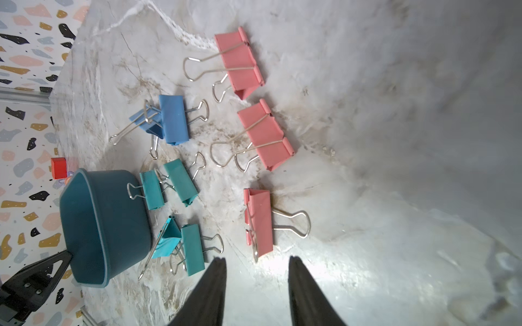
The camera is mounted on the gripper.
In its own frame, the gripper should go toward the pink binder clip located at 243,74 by 0.013 metres left and 0.081 metres up.
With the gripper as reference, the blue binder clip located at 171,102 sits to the left.
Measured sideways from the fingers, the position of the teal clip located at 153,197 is 0.146 metres left.
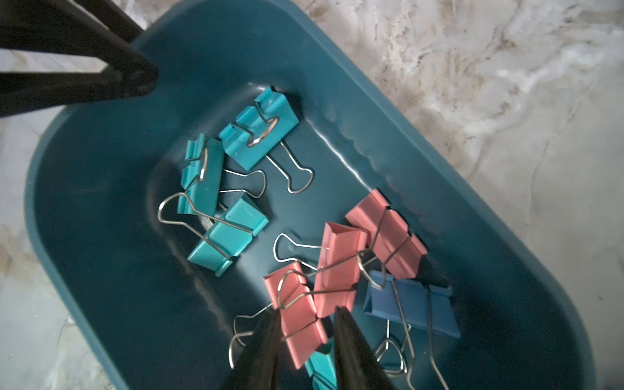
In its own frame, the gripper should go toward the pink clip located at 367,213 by 0.038 metres right and 0.014 metres up.
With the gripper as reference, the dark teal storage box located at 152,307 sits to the left.
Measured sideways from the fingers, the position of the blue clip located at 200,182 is 0.073 metres left.
